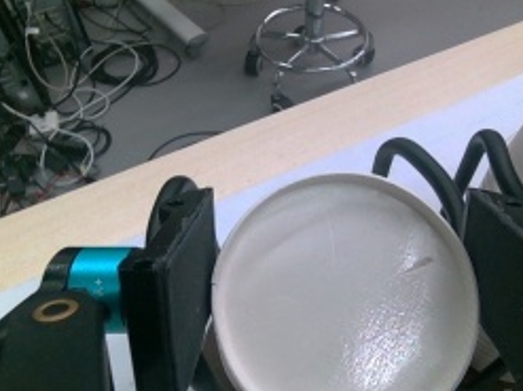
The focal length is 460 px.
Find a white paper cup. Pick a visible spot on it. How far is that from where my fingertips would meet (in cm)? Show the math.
Where the fingertips would meet: pixel (338, 247), depth ≈ 11.4 cm
White paper cup: pixel (348, 305), depth ≈ 9.3 cm
Ahead = object depth − fingertip depth = 9.3 − 11.4 = -2.1 cm
Right of the fingertips ≈ 0.0 cm
Down from the fingertips ≈ 1.0 cm
Total distance = √(ahead² + right² + down²) = √((-2.1)² + 0.0² + 1.0²) = 2.3 cm
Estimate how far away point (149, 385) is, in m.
0.080
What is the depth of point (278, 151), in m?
0.354
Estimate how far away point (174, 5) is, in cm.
160.9
